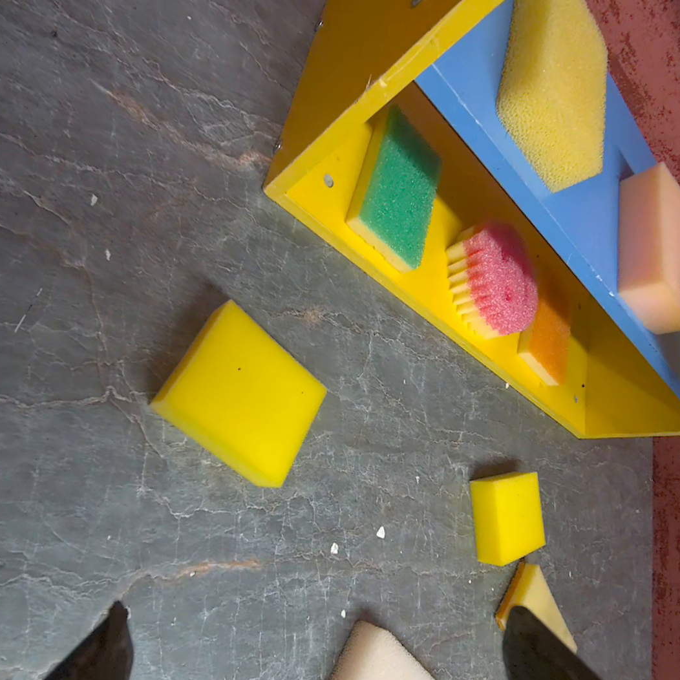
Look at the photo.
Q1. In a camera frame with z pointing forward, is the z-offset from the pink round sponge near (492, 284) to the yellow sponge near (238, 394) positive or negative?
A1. negative

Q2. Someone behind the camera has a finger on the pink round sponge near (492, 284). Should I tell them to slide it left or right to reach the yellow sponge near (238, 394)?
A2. left

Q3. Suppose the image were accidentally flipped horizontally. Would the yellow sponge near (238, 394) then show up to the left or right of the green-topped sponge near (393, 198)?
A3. right

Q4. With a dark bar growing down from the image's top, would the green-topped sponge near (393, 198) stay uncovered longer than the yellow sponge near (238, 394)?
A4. no

